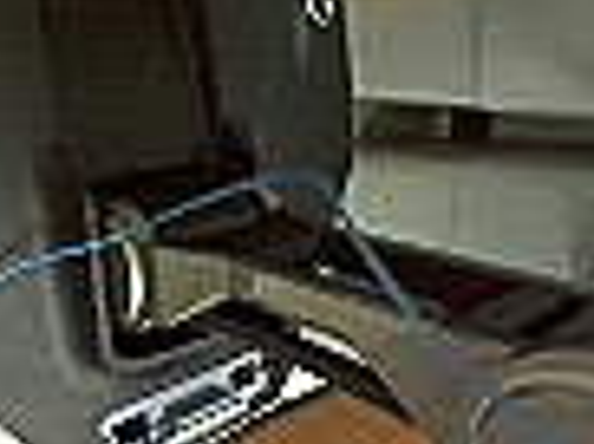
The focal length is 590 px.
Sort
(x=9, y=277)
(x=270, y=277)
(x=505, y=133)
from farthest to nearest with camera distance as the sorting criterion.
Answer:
(x=505, y=133), (x=9, y=277), (x=270, y=277)

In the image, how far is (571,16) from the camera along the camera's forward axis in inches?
33.97

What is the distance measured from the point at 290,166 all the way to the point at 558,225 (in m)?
0.386

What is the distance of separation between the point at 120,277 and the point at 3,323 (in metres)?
0.114

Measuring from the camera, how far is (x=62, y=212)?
0.525m

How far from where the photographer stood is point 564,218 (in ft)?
2.826

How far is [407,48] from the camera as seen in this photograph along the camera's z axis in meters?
1.050

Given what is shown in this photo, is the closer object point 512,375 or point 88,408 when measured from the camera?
point 512,375

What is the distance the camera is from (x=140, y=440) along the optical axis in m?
0.594

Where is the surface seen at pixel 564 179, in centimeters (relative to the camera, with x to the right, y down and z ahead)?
(35.9, -5.7, 86.6)

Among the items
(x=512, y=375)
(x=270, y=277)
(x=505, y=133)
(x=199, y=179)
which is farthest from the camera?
(x=505, y=133)

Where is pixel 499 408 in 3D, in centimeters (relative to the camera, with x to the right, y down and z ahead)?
(8.1, 7.6, 25.2)

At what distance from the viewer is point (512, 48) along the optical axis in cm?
92.2

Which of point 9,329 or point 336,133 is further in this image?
point 336,133

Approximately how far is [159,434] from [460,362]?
1.374 feet

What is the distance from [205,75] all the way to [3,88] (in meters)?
0.243

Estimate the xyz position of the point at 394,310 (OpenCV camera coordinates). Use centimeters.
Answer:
(4.9, 4.5, 31.1)

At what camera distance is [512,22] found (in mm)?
917

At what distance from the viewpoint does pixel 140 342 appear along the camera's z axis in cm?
58.6

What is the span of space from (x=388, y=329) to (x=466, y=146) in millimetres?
787

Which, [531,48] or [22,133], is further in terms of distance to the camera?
[531,48]

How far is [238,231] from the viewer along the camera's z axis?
1.729 ft

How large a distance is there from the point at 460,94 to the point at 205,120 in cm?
48.0
